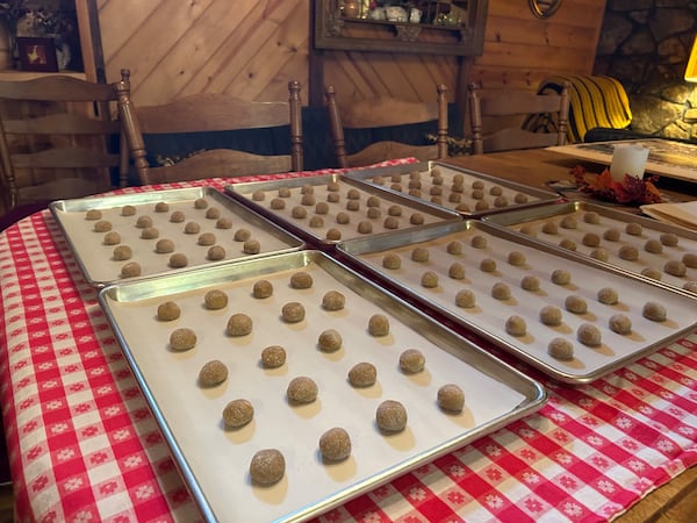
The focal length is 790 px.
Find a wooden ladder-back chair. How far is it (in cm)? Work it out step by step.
Pixel: (207, 122)
Opposite edges: (128, 138), (300, 131)
Size in the image = √((300 - 128)² + (138 - 131)²) = 172 px
True size ≈ 41.2 cm
Depth = focal length · true size / size in the image = 790 · 41.2 / 172 = 189.2 cm
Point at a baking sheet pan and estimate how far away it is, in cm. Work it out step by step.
Pixel: (166, 229)
Opposite edges: (64, 234), (299, 238)
Size in the image = √((299 - 64)² + (238 - 234)²) = 235 px
True size ≈ 43.4 cm
Depth = focal length · true size / size in the image = 790 · 43.4 / 235 = 145.9 cm
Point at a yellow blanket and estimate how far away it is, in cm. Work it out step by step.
Pixel: (591, 104)
Opposite edges: (539, 86), (631, 116)
Size in the image = √((631 - 539)² + (116 - 86)²) = 97 px
True size ≈ 50.1 cm
Depth = focal length · true size / size in the image = 790 · 50.1 / 97 = 408.0 cm
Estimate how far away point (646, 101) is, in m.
4.400
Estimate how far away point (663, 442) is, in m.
0.982
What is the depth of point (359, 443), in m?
0.979
